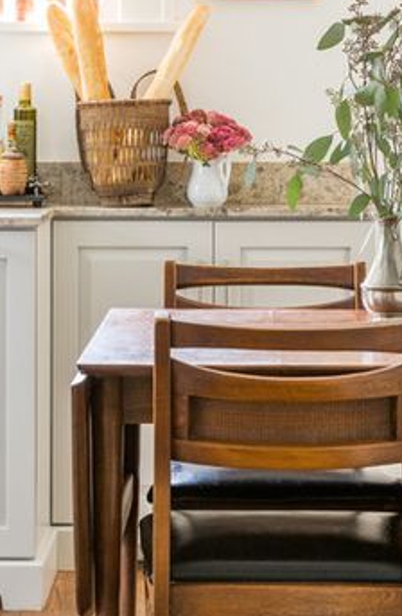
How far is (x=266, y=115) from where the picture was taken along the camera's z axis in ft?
15.8

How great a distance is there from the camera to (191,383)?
2.43m

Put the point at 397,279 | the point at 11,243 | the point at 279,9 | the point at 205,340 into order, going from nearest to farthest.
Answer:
the point at 205,340
the point at 397,279
the point at 11,243
the point at 279,9

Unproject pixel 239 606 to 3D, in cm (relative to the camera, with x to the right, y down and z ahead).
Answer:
(6, 46, 250)

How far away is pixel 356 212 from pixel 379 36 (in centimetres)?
175

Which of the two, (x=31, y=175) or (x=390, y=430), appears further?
(x=31, y=175)

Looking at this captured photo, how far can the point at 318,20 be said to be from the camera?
4.80m

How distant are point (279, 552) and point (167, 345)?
0.39 meters

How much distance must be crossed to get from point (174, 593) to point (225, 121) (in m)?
2.19

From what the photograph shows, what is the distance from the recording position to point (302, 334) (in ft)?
8.02

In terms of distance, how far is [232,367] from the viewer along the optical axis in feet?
8.40

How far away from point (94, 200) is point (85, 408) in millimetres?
2274

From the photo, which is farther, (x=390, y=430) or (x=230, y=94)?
(x=230, y=94)

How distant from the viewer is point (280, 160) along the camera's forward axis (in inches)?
189

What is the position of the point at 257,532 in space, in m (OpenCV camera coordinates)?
(0.09, 0.36, 2.61)

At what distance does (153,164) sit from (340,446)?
2205mm

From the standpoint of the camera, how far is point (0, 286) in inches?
161

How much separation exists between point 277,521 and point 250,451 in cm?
29

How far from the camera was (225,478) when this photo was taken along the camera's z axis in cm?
304

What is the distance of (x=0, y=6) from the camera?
4.88 metres

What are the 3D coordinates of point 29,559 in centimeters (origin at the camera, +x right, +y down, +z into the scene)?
(-44, 64, 409)

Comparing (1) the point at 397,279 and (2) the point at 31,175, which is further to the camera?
(2) the point at 31,175

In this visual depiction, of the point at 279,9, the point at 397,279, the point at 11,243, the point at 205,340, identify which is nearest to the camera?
the point at 205,340
